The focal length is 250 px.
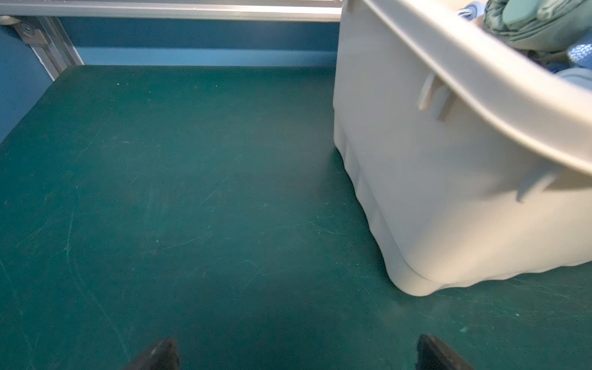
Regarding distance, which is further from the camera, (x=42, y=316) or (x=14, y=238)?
(x=14, y=238)

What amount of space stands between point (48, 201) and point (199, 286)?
0.480ft

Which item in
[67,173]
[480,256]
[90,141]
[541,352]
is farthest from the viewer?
[90,141]

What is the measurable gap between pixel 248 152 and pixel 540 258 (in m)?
0.219

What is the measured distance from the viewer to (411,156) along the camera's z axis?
119 mm

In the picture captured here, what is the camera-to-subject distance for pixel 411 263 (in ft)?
0.459

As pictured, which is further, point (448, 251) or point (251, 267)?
point (251, 267)

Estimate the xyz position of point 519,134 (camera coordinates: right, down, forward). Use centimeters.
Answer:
(5.4, -1.1, 6.2)

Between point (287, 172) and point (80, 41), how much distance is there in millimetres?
308

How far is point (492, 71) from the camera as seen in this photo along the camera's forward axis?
0.067 m

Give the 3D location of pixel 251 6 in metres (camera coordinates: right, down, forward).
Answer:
(-0.048, -0.180, 0.282)

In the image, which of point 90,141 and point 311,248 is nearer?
point 311,248

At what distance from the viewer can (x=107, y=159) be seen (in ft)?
0.751

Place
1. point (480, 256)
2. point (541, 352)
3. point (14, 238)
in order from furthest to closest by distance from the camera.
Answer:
point (14, 238)
point (541, 352)
point (480, 256)

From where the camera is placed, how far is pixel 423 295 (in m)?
0.167

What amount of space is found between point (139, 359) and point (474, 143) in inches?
4.83

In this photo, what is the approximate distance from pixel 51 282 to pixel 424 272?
9.10 inches

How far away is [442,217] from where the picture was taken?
0.107 metres

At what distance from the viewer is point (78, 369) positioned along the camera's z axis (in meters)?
0.135

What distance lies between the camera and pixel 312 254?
0.181 metres

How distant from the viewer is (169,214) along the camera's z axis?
19.7 cm

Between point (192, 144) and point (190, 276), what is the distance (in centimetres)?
12.4

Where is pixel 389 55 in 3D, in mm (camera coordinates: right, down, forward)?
(44, -56, 121)
